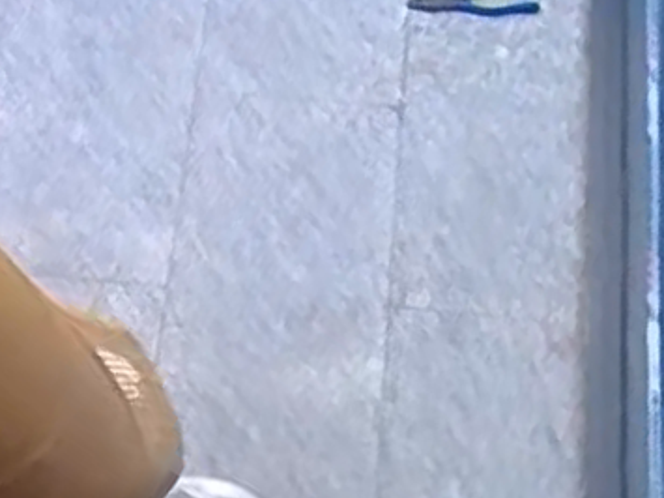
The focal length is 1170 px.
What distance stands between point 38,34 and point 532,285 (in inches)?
31.46

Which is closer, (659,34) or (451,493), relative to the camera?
(451,493)

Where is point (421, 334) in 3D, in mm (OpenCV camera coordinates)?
(115, 109, 1523)

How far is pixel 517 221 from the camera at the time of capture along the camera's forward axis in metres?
1.616

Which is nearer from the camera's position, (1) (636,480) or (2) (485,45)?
(1) (636,480)

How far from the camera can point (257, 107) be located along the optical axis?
5.405ft

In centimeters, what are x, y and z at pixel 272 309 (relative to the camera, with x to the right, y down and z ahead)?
(-7.9, 8.0, 154.5)

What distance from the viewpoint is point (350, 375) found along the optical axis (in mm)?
1508

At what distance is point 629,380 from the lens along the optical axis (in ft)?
4.841

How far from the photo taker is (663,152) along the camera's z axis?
1598mm

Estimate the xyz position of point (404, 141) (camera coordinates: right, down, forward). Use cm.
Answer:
(10.2, -15.1, 164.1)

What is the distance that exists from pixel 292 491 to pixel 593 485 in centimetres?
36.9

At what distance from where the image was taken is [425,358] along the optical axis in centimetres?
151.5

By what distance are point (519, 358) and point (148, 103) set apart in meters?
0.625

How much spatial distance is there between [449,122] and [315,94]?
0.648 feet

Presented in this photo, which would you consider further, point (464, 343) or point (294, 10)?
point (294, 10)

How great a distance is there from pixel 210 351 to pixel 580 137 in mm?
592

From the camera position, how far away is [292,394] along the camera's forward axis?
1503 mm

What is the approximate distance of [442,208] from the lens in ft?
5.311

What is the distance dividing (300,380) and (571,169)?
1.567 feet

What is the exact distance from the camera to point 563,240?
1588mm
